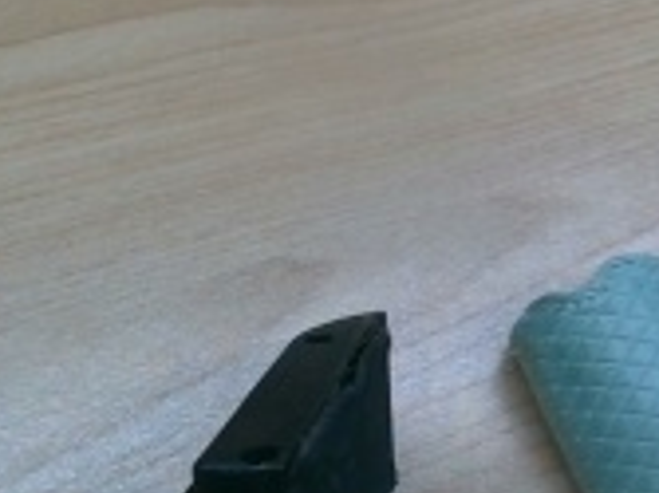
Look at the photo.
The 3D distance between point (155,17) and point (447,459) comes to 85 mm.
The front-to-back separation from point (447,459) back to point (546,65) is 34 mm.
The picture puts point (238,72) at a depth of 144 mm.
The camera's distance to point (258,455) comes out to 70 mm.
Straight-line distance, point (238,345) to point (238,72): 46 mm.
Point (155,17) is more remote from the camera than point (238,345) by 29 mm.
